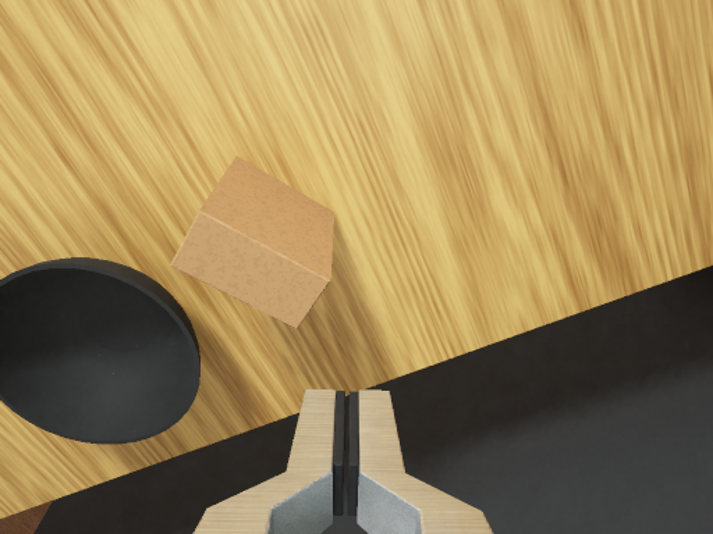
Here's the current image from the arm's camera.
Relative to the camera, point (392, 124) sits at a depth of 0.30 meters.
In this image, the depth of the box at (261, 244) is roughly 0.24 meters.
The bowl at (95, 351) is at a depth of 0.37 meters.
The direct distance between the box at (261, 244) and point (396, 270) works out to 0.13 meters.
